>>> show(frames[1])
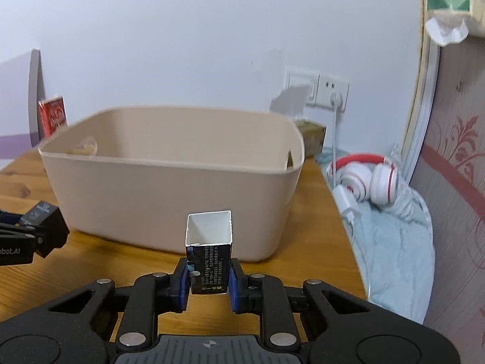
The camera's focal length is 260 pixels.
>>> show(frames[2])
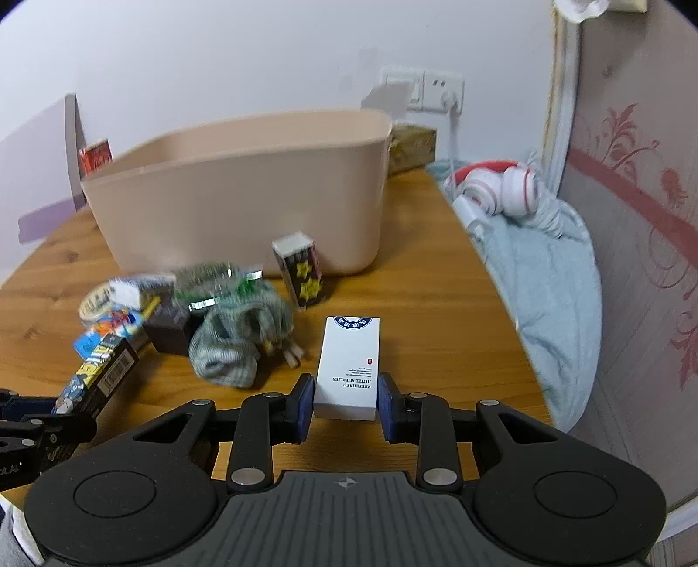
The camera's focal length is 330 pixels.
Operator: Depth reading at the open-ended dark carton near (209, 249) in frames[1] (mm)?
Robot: 115mm.
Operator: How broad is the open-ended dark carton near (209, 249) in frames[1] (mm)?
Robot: About 21mm across.
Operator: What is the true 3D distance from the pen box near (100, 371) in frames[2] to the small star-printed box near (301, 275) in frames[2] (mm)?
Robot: My estimate is 158mm.
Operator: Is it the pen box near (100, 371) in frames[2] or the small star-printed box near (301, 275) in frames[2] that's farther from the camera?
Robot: Farther: the small star-printed box
